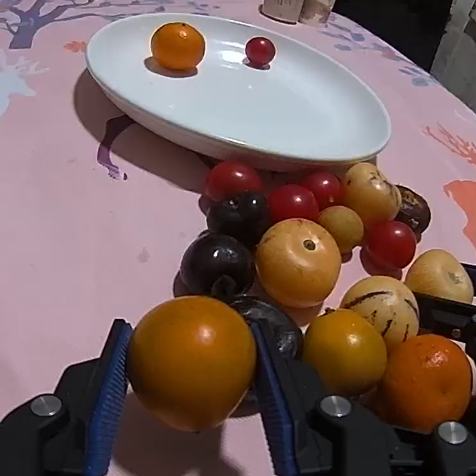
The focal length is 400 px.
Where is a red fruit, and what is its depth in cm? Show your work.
Pixel: (228, 179)
Edges: (205, 185), (255, 172)
Apparent size = sqrt((255 - 205)^2 + (185 - 172)^2) = 52 px
Physical size ≈ 2.8 cm
Depth = focal length * physical size / apparent size = 400 * 2.8 / 52 = 21.5 cm
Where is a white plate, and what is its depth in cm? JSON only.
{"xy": [304, 110], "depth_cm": 32.9}
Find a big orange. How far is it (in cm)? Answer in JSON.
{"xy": [422, 389], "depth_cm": 12.6}
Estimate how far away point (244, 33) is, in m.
0.391
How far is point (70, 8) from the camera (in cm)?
44.5
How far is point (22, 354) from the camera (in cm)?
14.2
